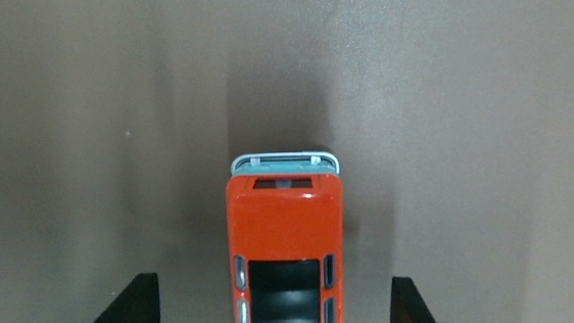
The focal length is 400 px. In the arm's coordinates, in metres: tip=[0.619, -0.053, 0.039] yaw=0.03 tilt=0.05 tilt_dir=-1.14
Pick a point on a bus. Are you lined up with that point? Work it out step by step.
Bus: at (285, 284)
Spot straight below the gripper: (278, 286)
Gap right in the image ≈ 0.003 m
Gap up in the image ≈ 0.007 m
Image right, in the arm's axes = (cos(yaw), sin(yaw)) = (cos(0.03), sin(0.03)) = (1.000, 0.030)
Image up, in the arm's axes = (-sin(yaw), cos(yaw)) = (-0.030, 1.000)
Move = gap right × image right + gap up × image up = 0.003 × (1.000, 0.030) + 0.007 × (-0.030, 1.000) = (0.003, 0.007) m
Goal = tip + move = (0.619, -0.053) + (0.003, 0.007) = (0.622, -0.046) m
Distance to move = √(0.003² + 0.007²) = 0.008 m
Lined up (within 0.02 m)? 0.008 < 0.02, so yes
